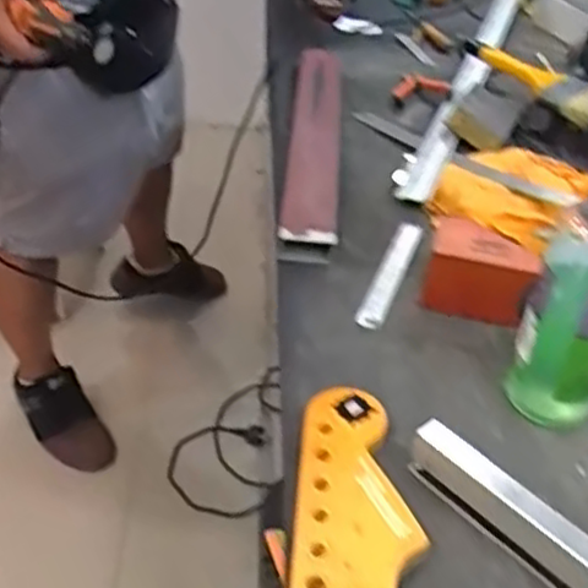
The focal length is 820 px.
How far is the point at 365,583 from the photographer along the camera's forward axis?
468 millimetres

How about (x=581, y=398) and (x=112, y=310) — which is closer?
(x=581, y=398)

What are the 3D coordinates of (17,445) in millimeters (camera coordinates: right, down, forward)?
(-494, 270, 1504)

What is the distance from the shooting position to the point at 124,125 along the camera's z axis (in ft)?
3.92

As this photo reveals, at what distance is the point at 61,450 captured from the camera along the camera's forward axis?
1509 millimetres

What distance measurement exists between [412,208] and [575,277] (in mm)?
302

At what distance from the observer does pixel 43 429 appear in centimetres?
150.5

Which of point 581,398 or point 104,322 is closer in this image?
point 581,398

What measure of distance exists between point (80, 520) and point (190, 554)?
20.1cm

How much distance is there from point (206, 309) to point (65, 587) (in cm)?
74.4

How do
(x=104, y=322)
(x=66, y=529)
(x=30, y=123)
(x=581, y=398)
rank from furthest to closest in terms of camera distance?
(x=104, y=322) → (x=66, y=529) → (x=30, y=123) → (x=581, y=398)

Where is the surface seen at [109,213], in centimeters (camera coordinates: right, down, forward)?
(-28.7, -12.6, 128.1)

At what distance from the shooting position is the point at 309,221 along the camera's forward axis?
78.4 cm

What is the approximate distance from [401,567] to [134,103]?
87.7 centimetres

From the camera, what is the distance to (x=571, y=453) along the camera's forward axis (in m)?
0.59

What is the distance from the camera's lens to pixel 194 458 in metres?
1.51

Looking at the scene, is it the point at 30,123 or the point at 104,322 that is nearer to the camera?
the point at 30,123

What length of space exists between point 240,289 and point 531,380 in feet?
4.45

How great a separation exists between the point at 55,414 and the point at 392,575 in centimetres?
114.7

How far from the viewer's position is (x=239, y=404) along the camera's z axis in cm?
158.6

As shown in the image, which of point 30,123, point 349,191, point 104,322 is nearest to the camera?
point 349,191

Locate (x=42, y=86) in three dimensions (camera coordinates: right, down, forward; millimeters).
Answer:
(-327, -270, 1059)

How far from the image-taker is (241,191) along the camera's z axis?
72.58 inches
